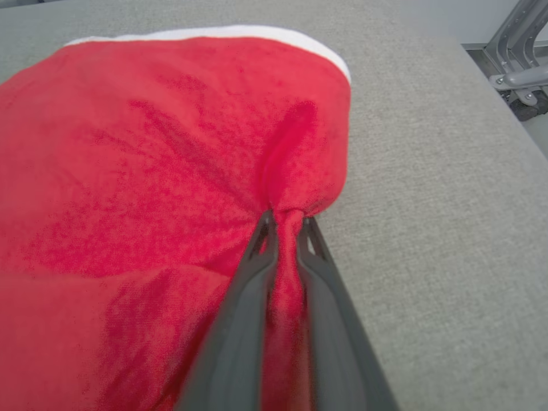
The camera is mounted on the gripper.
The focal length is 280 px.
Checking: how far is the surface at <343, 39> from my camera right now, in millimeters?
That's 181 millimeters.
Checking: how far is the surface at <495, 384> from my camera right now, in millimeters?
That's 103 millimeters.
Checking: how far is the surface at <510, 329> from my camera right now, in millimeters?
That's 111 millimeters.
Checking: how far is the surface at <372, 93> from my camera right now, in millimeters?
That's 160 millimeters.
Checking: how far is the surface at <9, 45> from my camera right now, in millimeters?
That's 167 millimeters.
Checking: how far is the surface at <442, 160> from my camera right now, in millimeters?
That's 143 millimeters.
